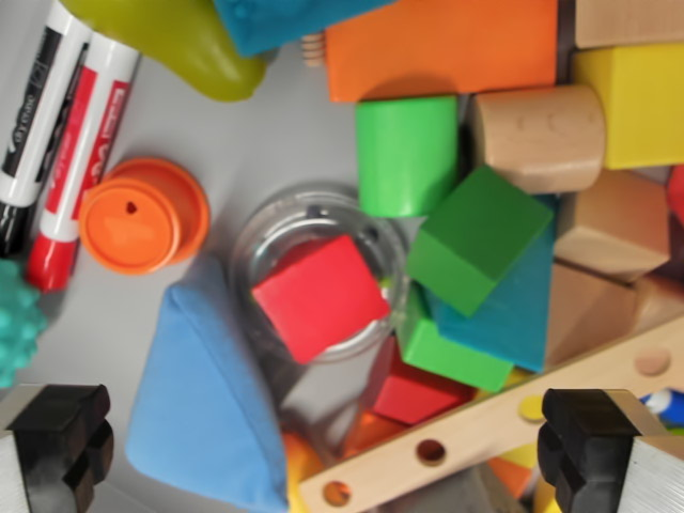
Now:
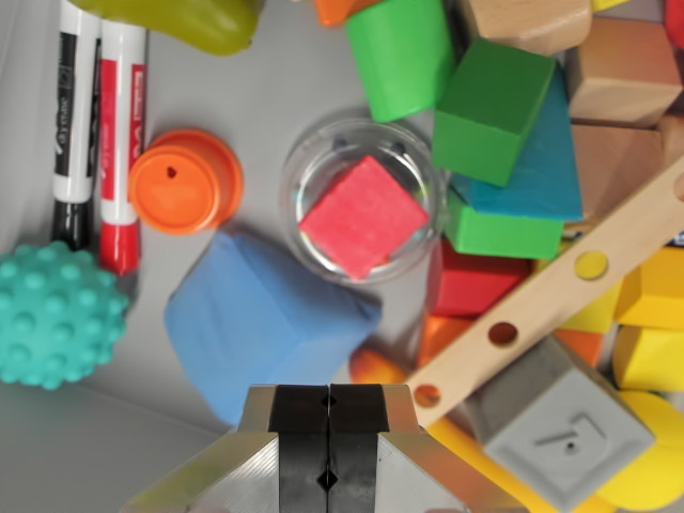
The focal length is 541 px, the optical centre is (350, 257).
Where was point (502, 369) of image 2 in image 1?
[423, 486]
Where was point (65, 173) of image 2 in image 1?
[12, 173]
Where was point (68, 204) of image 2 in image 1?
[8, 206]
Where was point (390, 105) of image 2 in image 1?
[381, 202]
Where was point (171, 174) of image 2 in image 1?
[130, 210]
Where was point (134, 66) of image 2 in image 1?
[116, 83]
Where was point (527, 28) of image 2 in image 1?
[533, 166]
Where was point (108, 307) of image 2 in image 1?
[21, 331]
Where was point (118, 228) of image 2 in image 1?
[54, 242]
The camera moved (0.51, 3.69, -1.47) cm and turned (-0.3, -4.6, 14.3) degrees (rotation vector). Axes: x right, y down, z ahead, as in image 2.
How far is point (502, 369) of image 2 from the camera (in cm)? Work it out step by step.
Same point in image 1: (423, 486)
Lens distortion: small
With the camera's turn undone = (423, 486) rotated by (0.3, 4.6, -14.3) degrees = (522, 456)
Disparity in y = 456 − 369 = 87 px
Pixels from centre = 456 − 257 = 199 px
Depth = (focal length × move down − pixels from centre × move ahead) / disparity = (541 × 3.69 − 199 × (-1.47)) / 87 = (1996.29 − (-292.53)) / 87 = 2288.82 / 87 = 26.3 cm
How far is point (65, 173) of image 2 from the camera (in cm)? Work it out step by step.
Same point in image 1: (12, 173)
Lens distortion: small
With the camera's turn undone = (12, 173) rotated by (0.3, 4.6, -14.3) degrees = (59, 251)
Disparity in y = 251 − 173 = 78 px
Pixels from centre = 251 − 257 = -6 px
Depth = (focal length × move down − pixels from centre × move ahead) / disparity = (541 × 3.69 − (-6) × (-1.47)) / 78 = (1996.29 − 8.82) / 78 = 1987.47 / 78 = 25.5 cm
